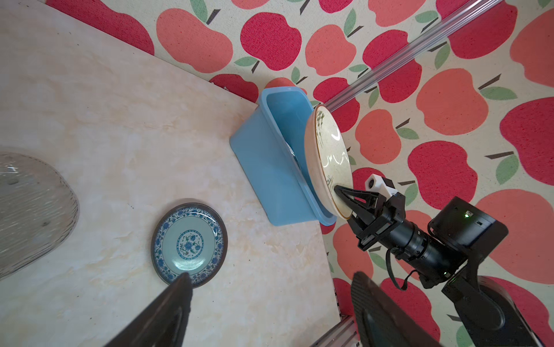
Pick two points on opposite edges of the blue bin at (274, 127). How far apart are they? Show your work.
Physical size ≈ 31.5 cm
Edges: (263, 90), (292, 223)
Size in the image = √((292 − 263)² + (223 − 90)²) = 136 px
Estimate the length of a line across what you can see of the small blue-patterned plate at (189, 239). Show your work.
Physical size ≈ 14.7 cm
Edges: (152, 238), (226, 249)
Size in the image = √((226 − 152)² + (249 − 238)²) = 75 px
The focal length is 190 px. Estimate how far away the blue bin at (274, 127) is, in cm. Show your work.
Distance from the camera = focal length × physical size ÷ size in the image = 190 × 31.5 ÷ 136 = 44.0 cm
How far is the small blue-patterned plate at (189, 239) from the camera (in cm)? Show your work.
Distance from the camera = focal length × physical size ÷ size in the image = 190 × 14.7 ÷ 75 = 37.2 cm
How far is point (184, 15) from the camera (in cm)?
44.3
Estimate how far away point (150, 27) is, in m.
0.45
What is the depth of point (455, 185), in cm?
52.5
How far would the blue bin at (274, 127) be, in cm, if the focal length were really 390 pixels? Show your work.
Distance from the camera = focal length × physical size ÷ size in the image = 390 × 31.5 ÷ 136 = 90.3 cm
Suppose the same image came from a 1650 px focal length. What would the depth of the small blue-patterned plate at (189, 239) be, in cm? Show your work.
Distance from the camera = focal length × physical size ÷ size in the image = 1650 × 14.7 ÷ 75 = 323.4 cm
